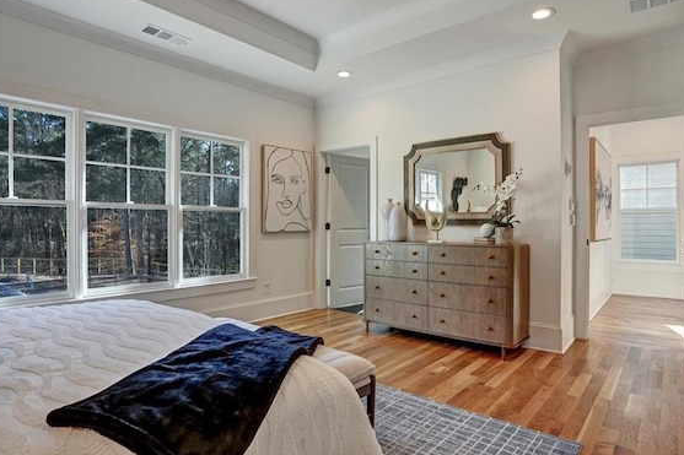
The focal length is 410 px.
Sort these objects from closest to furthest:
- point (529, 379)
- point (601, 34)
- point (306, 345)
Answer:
point (306, 345), point (529, 379), point (601, 34)

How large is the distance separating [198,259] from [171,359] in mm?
2873

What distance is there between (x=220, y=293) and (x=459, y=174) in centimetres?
271

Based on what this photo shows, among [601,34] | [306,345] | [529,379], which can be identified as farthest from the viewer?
[601,34]

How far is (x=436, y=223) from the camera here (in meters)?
3.94

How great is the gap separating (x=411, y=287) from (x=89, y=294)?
9.04ft

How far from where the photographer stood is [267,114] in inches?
184

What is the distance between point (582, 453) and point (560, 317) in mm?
1668

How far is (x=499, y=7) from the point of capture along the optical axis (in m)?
2.91

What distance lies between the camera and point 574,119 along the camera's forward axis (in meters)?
3.75

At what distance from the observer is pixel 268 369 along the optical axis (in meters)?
1.31

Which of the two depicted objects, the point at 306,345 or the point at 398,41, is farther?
the point at 398,41

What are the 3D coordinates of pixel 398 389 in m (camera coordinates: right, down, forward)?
(0.37, 1.06, 2.64)

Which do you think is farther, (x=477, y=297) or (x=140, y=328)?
(x=477, y=297)

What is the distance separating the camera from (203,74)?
4.06m

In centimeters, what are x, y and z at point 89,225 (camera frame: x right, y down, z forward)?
(-207, -2, 340)

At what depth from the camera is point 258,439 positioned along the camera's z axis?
109 cm

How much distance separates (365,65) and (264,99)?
1293 mm

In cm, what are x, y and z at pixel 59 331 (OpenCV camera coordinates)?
(-120, 44, 177)

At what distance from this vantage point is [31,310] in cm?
223

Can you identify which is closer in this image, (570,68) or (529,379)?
(529,379)

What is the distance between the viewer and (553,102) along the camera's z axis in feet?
11.0

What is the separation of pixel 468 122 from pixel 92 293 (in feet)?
12.0
